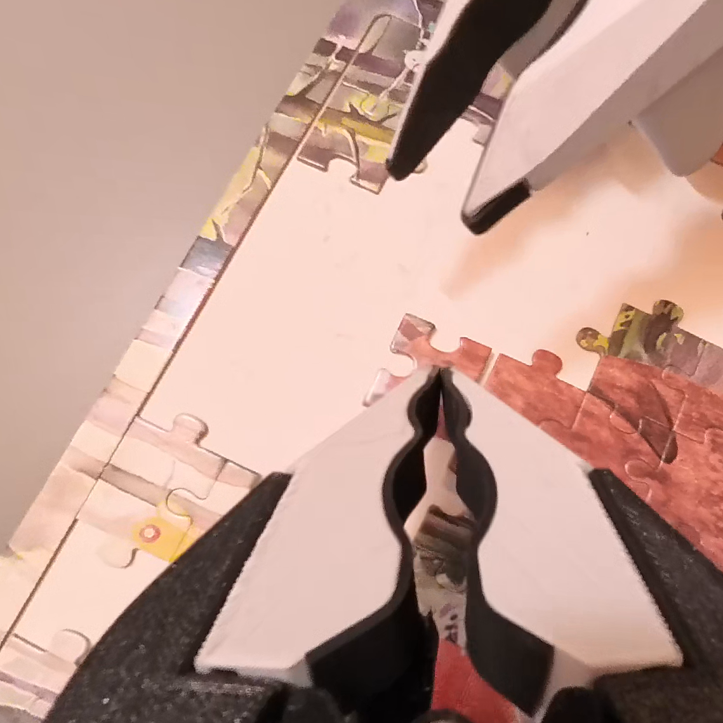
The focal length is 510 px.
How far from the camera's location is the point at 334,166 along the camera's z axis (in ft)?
0.628

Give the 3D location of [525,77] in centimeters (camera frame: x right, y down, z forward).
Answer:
(3.4, -5.5, 10.4)

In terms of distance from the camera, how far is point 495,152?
0.108m

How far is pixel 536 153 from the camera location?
0.104 metres

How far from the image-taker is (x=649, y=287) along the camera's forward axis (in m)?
0.166

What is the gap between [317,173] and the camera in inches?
7.53

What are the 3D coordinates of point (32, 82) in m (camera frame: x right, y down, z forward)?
(-0.108, -0.093, 0.211)

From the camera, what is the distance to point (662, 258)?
169 mm

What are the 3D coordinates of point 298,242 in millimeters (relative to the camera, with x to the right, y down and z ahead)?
(-18, -39, 184)

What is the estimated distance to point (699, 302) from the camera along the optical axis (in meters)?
0.163

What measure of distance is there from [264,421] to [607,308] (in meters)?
0.120

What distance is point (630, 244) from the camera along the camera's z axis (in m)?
0.172

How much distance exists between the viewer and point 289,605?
70 mm
